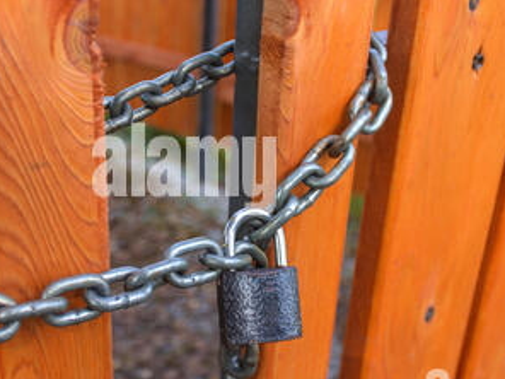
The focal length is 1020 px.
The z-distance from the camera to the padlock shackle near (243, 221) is 63.0 cm.
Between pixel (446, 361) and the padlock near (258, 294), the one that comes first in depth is the padlock near (258, 294).
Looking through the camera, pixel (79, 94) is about 59.9 cm away.
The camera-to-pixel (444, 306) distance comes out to 78.3 cm.
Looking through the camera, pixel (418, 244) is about 74.3 cm away.
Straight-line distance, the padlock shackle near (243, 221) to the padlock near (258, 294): 4.6 cm.
